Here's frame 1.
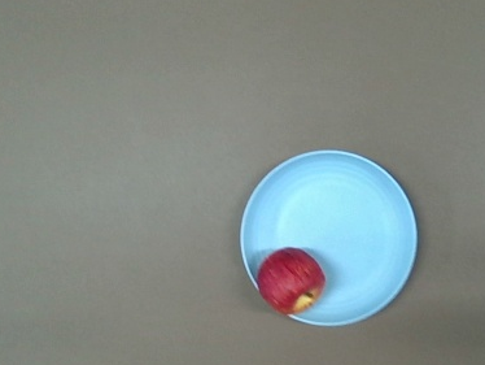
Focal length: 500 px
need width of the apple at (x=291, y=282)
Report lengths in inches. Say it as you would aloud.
Three inches
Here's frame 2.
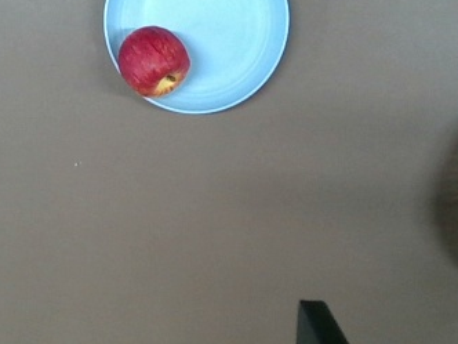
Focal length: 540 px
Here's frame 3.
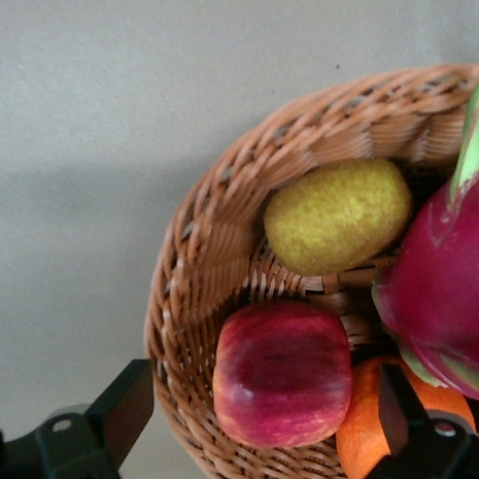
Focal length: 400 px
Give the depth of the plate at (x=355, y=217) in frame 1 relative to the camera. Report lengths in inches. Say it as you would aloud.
Twenty-three inches
